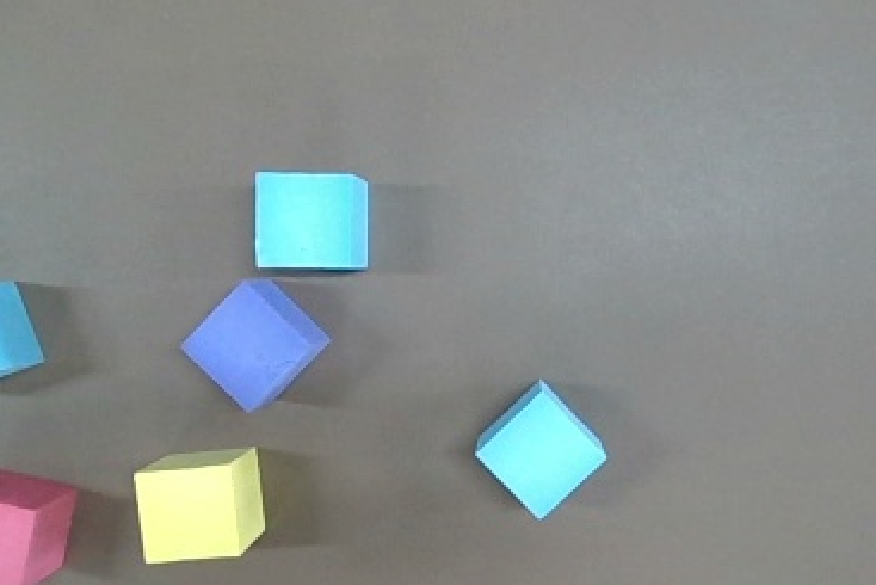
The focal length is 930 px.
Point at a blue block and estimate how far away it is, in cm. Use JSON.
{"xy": [538, 445], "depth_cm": 58.8}
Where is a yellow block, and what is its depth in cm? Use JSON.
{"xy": [199, 497], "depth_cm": 58.9}
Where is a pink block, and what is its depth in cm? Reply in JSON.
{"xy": [1, 526], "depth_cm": 58.6}
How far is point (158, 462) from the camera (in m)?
0.648
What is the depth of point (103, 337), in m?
0.641
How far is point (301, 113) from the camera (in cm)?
62.7
